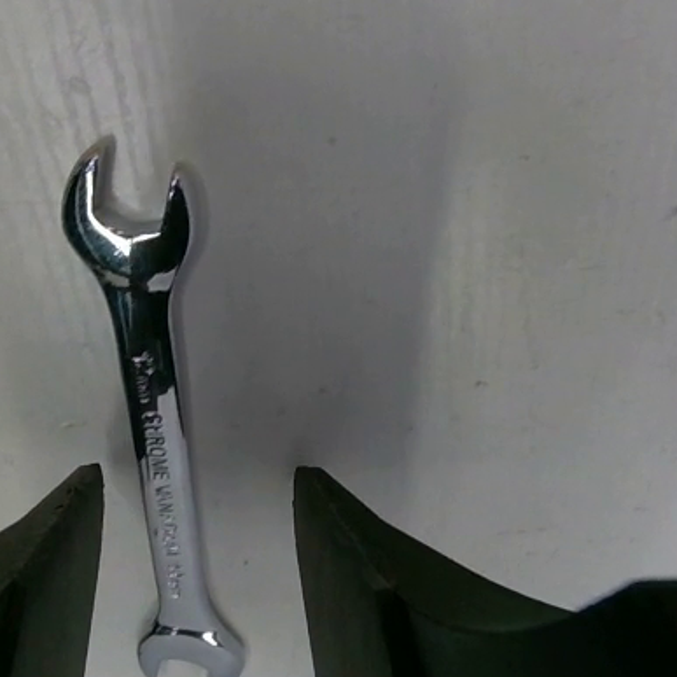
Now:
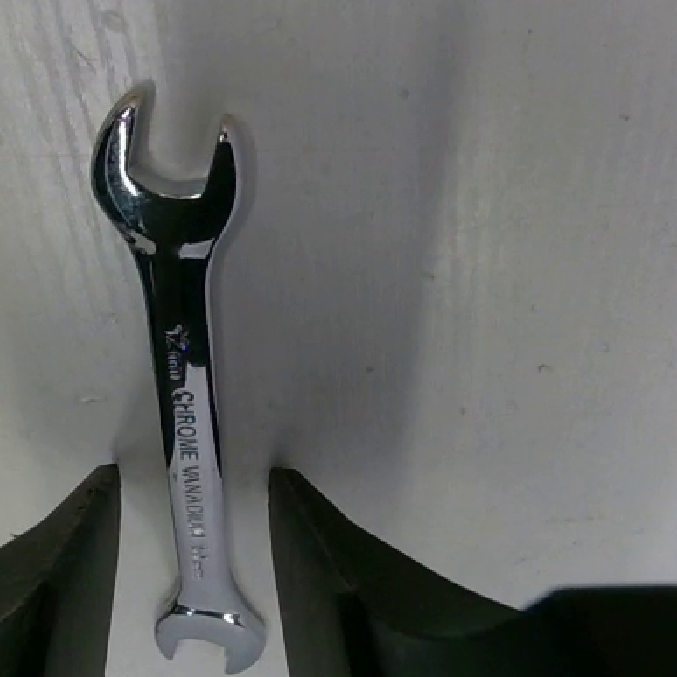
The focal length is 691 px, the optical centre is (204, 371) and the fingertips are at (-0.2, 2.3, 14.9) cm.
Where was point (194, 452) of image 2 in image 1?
[165, 472]
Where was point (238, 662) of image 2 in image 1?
out of view
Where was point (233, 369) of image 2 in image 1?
[199, 392]
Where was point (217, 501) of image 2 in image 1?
[191, 520]
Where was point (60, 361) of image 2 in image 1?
[41, 388]
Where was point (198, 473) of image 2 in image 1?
[170, 492]
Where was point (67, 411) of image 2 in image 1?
[48, 436]
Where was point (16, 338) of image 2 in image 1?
[0, 368]
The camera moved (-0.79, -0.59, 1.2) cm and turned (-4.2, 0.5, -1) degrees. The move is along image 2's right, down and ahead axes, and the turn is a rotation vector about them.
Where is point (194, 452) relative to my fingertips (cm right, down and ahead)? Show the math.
Match in image 1: (165, 472)
Lens distortion: small
With the camera's turn undone = (165, 472) rotated by (4.2, -0.5, 1) degrees = (158, 420)
Disparity in x = 158 - 194 = -36 px
Pixels from centre = 158 - 204 = -46 px
Depth = (focal length * move right - pixels from centre * move ahead) / disparity = (691 * (-0.79) - (-46) * 1.2) / (-36) = (-545.89 - (-55.2)) / (-36) = -490.69 / (-36) = 13.6 cm
Right of the camera = (x - centre x) * depth / focal length = (194 - 204) * 13.6 / 691 = -0.2 cm
Down from the camera = (y - centre y) * depth / focal length = (452 - 371) * 13.6 / 691 = 1.6 cm
Offset = (right, down, depth) - fingertips = (-0.2, 1.6, 13.6) - (-0.2, 2.3, 14.9) = (0.0, -0.7, -1.3) cm
Is that point where the fingertips would close? maybe
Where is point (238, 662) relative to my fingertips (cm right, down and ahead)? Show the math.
Match in image 1: out of view, so can't triangulate
Depth: about 18.9 cm
Right of the camera = (x - centre x) * depth / focal length = (238 - 204) * 18.9 / 691 = 0.9 cm
Down from the camera = (y - centre y) * depth / focal length = (662 - 371) * 18.9 / 691 = 8.0 cm
Offset = (right, down, depth) - fingertips = (0.9, 8.0, 18.9) - (-0.2, 2.3, 14.9) = (1.1, 5.7, 4.0) cm
Is that point where the fingertips would close? no
